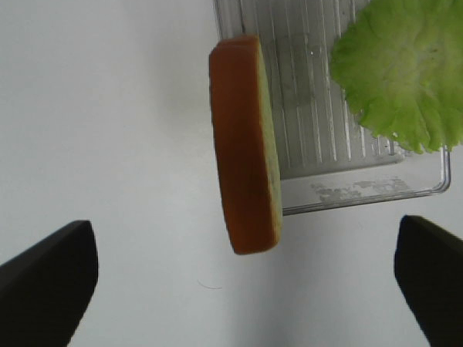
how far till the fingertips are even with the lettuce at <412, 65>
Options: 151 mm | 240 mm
151 mm
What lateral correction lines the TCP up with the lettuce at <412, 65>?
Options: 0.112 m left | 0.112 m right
0.112 m right
